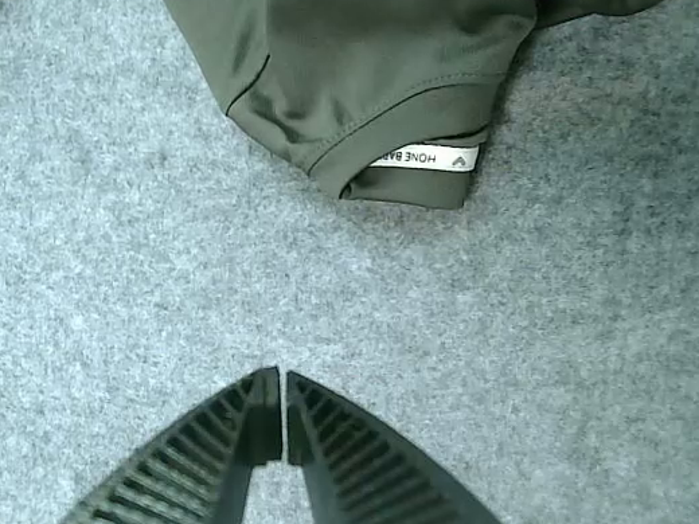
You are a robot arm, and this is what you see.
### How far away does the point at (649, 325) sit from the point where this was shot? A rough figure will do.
~26cm

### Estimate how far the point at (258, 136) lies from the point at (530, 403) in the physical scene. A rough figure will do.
~17cm

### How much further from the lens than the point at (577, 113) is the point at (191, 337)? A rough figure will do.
~6cm

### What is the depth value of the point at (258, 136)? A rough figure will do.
~28cm

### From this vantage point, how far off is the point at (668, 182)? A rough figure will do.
~25cm

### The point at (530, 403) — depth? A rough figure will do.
~27cm

